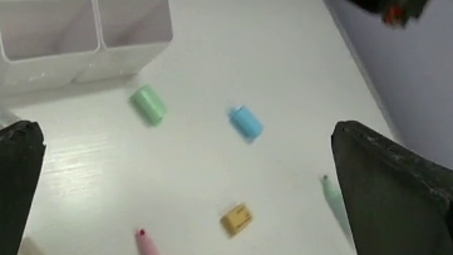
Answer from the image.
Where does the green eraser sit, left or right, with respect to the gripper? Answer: For the green eraser, it's left.
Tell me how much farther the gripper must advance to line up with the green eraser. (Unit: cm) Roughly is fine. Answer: Close to 24 cm.
